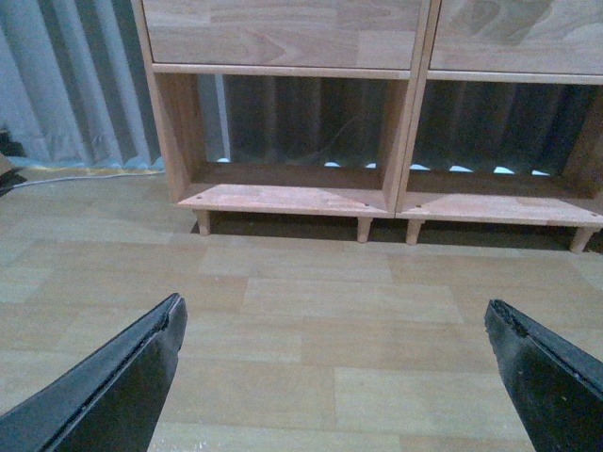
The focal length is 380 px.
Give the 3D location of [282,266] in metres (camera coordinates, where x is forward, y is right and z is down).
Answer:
(0.964, -0.048, 0.091)

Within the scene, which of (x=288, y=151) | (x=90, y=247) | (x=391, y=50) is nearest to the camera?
(x=391, y=50)

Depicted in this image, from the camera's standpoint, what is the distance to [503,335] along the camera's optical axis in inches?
3.69

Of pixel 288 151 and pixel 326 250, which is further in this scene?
pixel 288 151

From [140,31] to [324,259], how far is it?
2.217 ft

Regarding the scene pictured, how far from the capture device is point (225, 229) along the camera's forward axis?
1.097 meters

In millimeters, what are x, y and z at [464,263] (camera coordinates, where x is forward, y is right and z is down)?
(988, 429, 84)

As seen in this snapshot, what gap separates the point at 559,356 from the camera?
77 millimetres

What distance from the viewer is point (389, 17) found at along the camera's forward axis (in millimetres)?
747

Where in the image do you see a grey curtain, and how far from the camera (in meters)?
(74, 84), 1.272 meters

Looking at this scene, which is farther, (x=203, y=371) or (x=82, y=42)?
(x=82, y=42)

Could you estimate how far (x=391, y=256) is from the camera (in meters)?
1.006

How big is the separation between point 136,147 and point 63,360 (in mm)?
906

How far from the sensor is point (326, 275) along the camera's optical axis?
36.99 inches

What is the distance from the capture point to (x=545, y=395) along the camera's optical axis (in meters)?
0.080

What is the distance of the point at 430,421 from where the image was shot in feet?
2.050

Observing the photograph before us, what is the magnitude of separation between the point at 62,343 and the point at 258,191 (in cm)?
60.2

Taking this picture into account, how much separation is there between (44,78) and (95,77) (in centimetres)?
18.4
